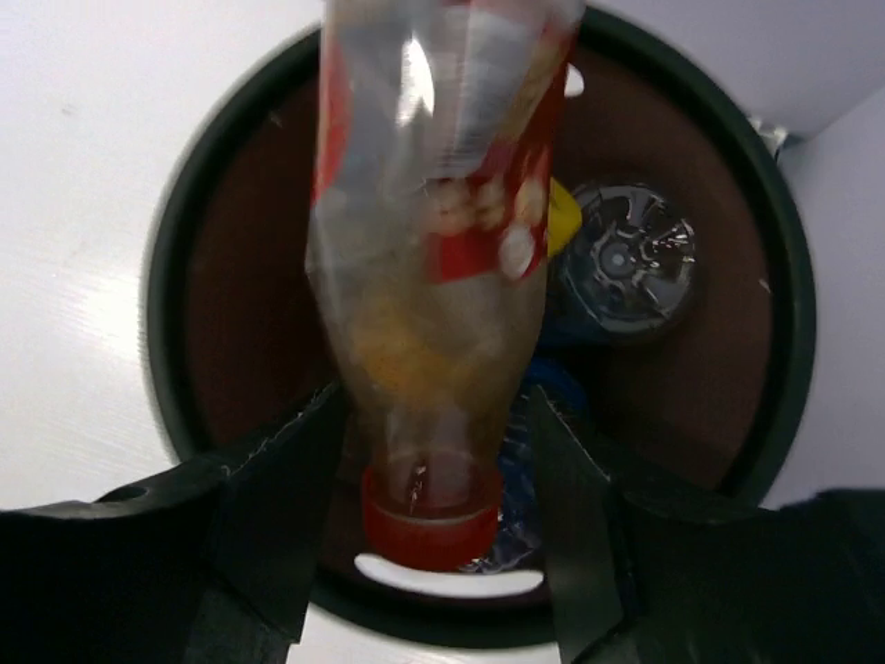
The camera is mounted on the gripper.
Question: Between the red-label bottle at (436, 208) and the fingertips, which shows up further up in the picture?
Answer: the red-label bottle at (436, 208)

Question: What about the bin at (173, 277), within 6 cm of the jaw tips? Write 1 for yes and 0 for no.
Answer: 0

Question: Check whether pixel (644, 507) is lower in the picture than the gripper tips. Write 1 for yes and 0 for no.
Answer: 1

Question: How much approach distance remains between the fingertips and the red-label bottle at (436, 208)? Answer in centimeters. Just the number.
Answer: 1.5

